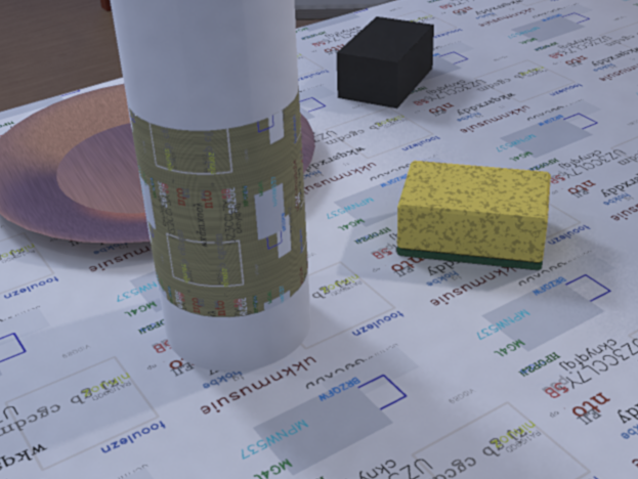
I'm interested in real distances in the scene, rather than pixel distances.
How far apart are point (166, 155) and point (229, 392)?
0.143 meters

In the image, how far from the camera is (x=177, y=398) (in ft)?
1.710

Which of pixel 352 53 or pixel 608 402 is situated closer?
pixel 608 402

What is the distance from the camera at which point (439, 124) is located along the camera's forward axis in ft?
2.543

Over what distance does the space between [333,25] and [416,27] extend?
14.6 centimetres

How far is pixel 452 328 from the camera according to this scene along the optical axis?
56.2cm

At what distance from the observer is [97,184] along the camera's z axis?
2.318ft

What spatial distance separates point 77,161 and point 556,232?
368 mm

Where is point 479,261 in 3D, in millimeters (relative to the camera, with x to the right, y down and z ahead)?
(104, 14, 611)

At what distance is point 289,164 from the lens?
19.10 inches

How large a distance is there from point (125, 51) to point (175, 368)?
0.189 meters

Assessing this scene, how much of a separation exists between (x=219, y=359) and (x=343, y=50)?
0.359 metres

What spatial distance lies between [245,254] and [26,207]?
0.244 m

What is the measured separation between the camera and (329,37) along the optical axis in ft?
3.064

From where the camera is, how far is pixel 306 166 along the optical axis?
695 millimetres

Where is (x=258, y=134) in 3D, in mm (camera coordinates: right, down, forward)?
(-29, -51, 459)

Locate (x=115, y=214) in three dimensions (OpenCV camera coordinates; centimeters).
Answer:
(-14.5, -1.8, 66.9)

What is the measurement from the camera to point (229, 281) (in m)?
0.501

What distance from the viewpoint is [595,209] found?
663 millimetres
